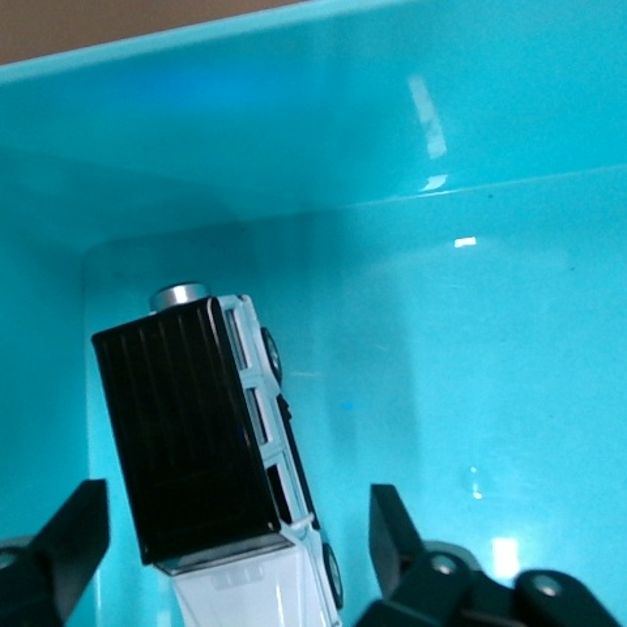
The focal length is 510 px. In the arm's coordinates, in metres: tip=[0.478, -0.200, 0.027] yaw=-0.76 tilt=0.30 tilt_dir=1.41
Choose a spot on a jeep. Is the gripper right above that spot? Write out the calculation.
Jeep: pixel (197, 431)
Where the gripper would land: (242, 499)
Offset right in the image ≈ -0.010 m
Offset up in the image ≈ 0.024 m
Image right, in the arm's axes = (cos(yaw), sin(yaw)) = (cos(-0.76), sin(-0.76)) = (0.725, -0.689)
Image up, in the arm's axes = (-sin(yaw), cos(yaw)) = (0.689, 0.725)
Move = offset right × image right + offset up × image up = -0.010 × (0.725, -0.689) + 0.024 × (0.689, 0.725) = (0.009, 0.024) m
New position = tip + move = (0.478, -0.200) + (0.009, 0.024) = (0.487, -0.176) m
Distance to move = √(0.009² + 0.024²) = 0.026 m
Lined up (within 0.02 m)? 0.026 ≥ 0.02, so no
